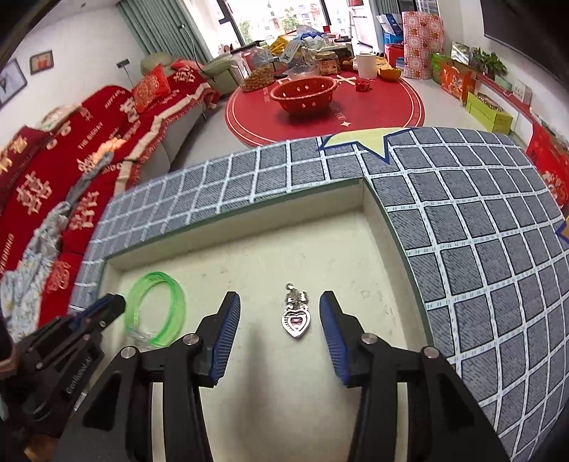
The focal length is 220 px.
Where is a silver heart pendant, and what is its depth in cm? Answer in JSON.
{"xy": [297, 318], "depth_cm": 13.8}
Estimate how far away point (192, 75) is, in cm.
136.2
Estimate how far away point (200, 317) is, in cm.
16.2
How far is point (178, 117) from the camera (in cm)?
122.2
